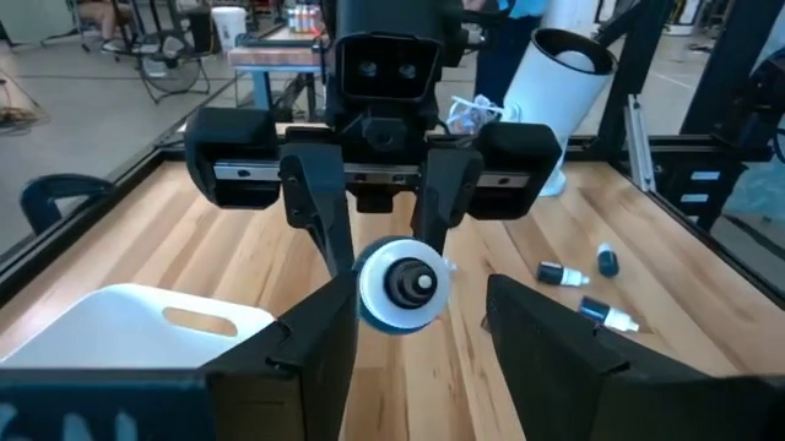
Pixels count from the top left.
Give the lateral move that would center the gripper on the cap near column 406, row 284.
Answer:
left by 0.3in
By how much should the gripper move forward to bring its tips level with the cap near column 406, row 284?
Answer:
~0.4in
